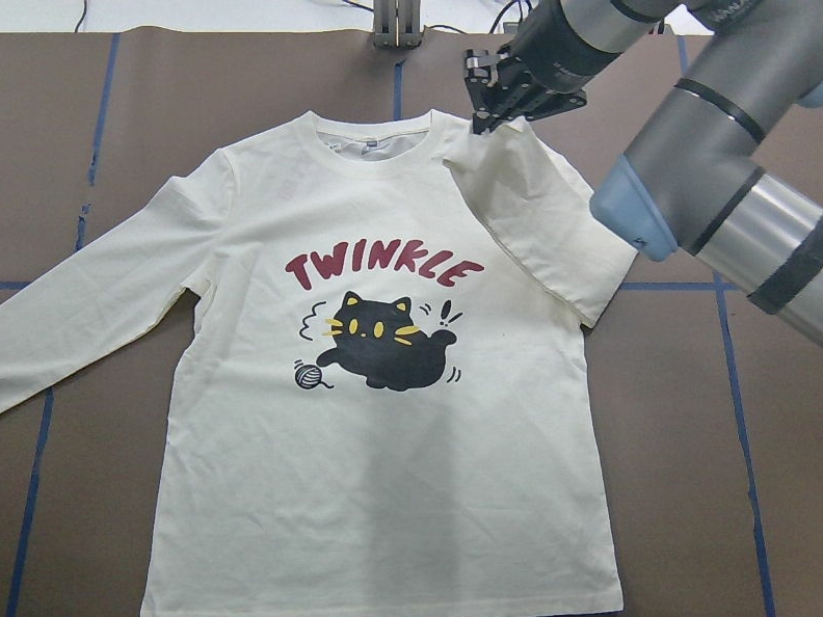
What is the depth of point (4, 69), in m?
1.019
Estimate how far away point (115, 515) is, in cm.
79.3
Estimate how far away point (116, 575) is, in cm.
77.0
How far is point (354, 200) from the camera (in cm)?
93.1
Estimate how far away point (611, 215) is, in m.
0.524
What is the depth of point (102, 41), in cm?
102.9
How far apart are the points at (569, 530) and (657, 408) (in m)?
0.182
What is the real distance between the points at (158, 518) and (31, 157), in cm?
53.0
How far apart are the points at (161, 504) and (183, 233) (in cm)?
34.0
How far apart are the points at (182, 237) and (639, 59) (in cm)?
67.7
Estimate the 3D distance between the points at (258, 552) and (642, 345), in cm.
50.5
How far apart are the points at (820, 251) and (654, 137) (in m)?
0.135
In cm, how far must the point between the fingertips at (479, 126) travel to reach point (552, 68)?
15.5
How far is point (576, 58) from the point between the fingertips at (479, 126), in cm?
17.5
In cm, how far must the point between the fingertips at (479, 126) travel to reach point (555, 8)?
18.6
